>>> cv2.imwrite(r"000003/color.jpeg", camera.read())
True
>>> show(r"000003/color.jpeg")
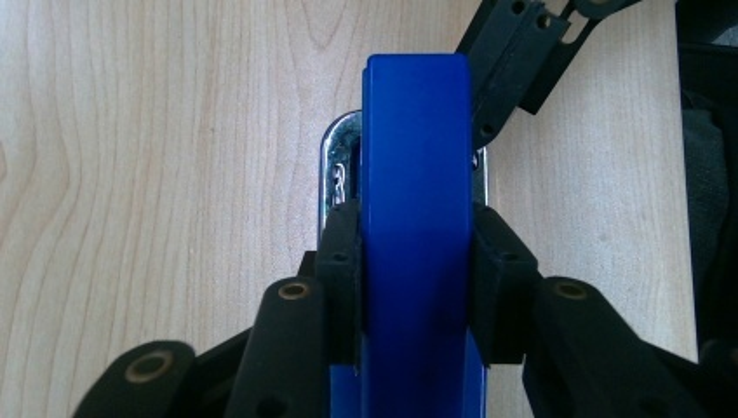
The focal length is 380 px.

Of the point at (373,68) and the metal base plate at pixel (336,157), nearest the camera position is the point at (373,68).
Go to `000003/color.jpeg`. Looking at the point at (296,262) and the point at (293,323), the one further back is the point at (296,262).
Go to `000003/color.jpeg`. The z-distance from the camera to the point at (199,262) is 0.13 metres.
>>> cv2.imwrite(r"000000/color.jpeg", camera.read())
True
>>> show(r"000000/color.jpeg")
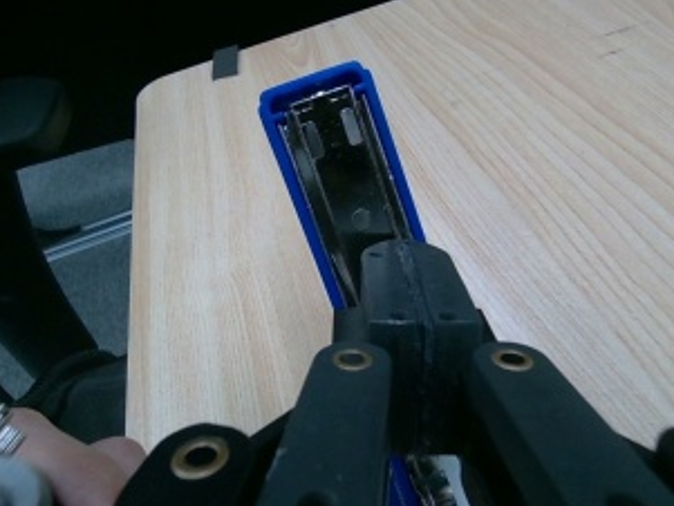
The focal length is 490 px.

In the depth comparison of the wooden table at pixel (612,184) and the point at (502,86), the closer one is the wooden table at pixel (612,184).
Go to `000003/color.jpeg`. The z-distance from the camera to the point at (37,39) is 0.15 metres.
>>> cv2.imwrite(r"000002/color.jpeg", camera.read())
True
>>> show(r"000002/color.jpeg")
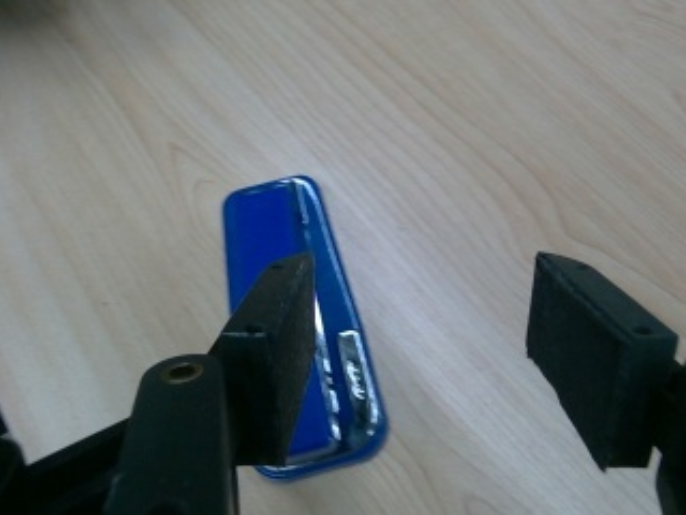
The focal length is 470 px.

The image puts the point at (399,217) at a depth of 0.23 metres.
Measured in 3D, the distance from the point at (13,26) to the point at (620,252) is 0.38 metres.
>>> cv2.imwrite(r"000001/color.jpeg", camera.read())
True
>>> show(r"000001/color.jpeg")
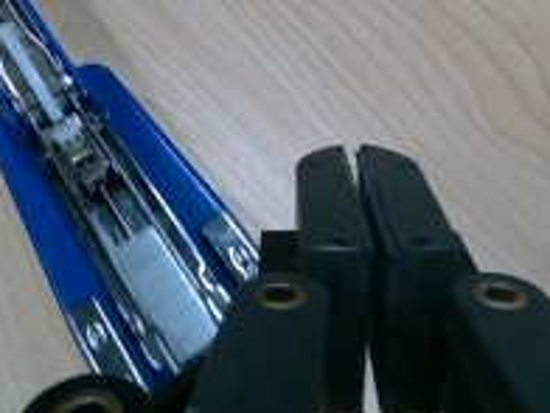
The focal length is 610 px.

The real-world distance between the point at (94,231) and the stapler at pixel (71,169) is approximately 0.02 metres.
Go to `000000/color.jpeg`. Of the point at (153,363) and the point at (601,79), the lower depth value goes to the point at (153,363).
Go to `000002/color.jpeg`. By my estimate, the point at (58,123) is 0.28 metres from the camera.
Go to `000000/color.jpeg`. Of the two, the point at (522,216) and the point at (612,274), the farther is the point at (522,216).
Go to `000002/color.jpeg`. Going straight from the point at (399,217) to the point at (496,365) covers 0.08 metres.
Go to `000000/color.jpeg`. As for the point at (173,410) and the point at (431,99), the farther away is the point at (431,99).
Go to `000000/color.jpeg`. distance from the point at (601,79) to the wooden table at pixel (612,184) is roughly 0.09 metres
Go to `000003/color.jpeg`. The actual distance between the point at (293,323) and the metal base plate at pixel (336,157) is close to 0.06 metres.
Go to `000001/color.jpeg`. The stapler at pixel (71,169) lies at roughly 0.18 metres from the camera.
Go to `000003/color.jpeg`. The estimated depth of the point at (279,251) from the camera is 0.13 metres.
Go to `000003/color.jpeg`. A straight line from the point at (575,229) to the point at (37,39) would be 0.21 metres long.
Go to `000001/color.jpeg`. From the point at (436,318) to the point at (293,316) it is 0.02 metres.
